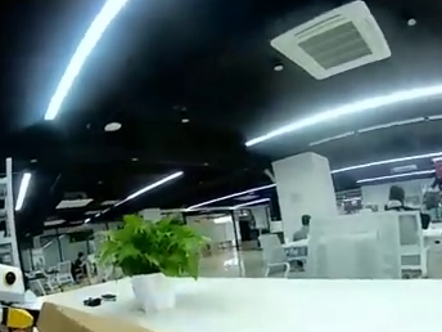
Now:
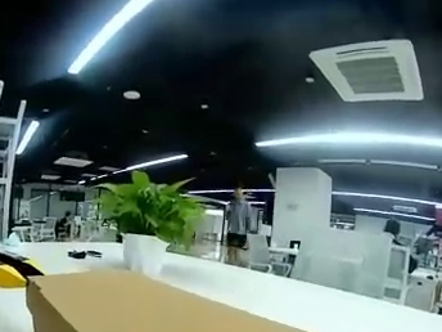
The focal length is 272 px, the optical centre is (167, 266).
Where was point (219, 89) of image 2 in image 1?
[194, 100]
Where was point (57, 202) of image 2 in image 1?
[68, 245]
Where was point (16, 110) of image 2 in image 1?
[3, 168]
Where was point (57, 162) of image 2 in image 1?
[58, 207]
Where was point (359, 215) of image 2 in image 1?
[363, 186]
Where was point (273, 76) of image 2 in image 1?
[242, 74]
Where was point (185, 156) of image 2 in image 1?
[181, 173]
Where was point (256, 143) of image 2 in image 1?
[245, 143]
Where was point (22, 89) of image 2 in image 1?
[5, 146]
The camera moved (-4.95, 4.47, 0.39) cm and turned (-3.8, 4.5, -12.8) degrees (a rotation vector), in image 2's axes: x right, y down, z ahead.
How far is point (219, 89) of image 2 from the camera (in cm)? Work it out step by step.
Match in image 1: (194, 100)
Lens distortion: too large to triangulate
Depth by eye ≈ 265.2 cm
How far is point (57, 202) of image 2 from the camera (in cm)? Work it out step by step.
Match in image 1: (68, 245)
Lens distortion: too large to triangulate
Depth by eye ≈ 523.8 cm
